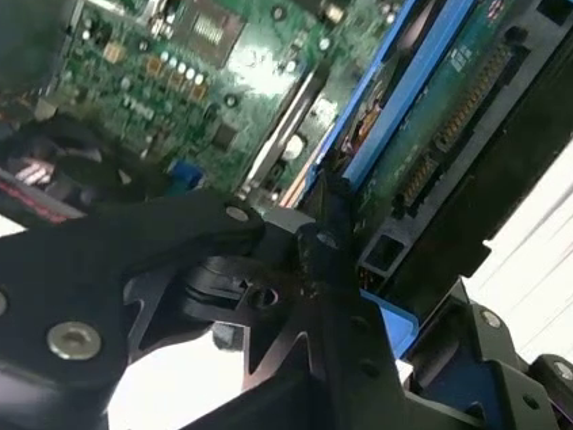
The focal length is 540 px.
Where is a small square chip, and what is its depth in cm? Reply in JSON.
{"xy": [207, 27], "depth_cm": 38.9}
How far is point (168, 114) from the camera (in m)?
0.425
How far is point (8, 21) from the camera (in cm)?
33.1
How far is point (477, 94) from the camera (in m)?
0.108
